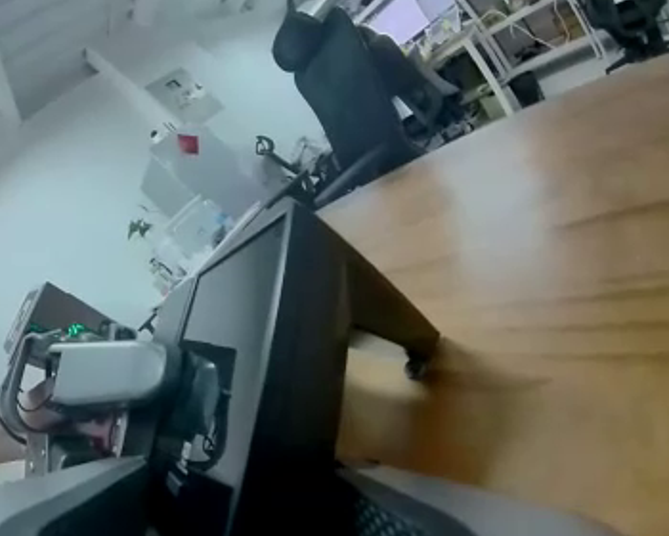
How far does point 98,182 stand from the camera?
1862mm

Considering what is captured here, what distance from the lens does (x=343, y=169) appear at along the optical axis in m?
1.27

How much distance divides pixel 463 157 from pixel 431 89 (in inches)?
76.93

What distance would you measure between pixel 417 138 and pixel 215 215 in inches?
62.46

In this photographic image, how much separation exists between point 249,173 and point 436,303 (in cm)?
225.9

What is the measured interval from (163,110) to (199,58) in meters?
0.85

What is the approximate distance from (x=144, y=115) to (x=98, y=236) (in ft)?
4.22

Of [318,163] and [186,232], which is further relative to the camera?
[318,163]

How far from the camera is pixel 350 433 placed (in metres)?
0.14

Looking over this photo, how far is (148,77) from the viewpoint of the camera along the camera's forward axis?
6.840 ft

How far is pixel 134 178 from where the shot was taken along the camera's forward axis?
6.799 ft

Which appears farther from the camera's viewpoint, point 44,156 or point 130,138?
point 130,138

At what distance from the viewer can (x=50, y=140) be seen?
1.62 meters

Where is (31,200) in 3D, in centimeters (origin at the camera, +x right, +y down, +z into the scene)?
(-231.2, -68.4, 146.9)

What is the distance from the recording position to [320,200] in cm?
75.4

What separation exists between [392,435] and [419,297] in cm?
8.6

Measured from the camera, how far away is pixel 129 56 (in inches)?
78.22

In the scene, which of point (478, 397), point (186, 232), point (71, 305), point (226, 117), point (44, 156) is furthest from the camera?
point (226, 117)

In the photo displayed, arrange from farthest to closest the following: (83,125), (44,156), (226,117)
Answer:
(226,117)
(83,125)
(44,156)

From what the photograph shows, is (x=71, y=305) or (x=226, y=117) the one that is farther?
(x=226, y=117)

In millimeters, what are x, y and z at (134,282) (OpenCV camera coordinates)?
(-1589, 73, 1947)

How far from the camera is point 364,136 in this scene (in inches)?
40.94

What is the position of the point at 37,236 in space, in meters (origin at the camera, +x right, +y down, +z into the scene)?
(-2.239, -0.363, 1.472)
